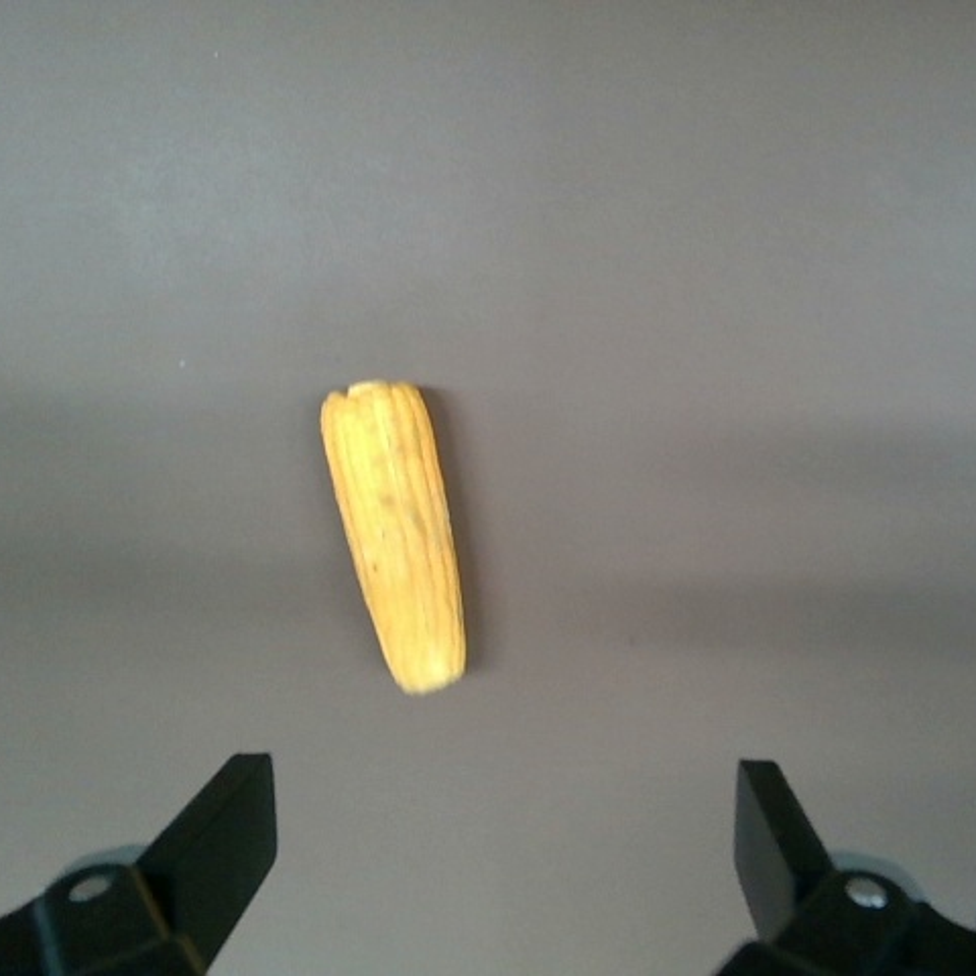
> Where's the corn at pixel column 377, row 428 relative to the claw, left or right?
Confirmed: left.
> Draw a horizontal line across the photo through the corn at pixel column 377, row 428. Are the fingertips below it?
Yes.
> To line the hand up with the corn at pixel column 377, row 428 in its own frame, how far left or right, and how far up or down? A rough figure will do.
You'd move 7 cm to the left and 7 cm up.
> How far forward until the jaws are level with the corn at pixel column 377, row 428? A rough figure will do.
Something like 20 cm.
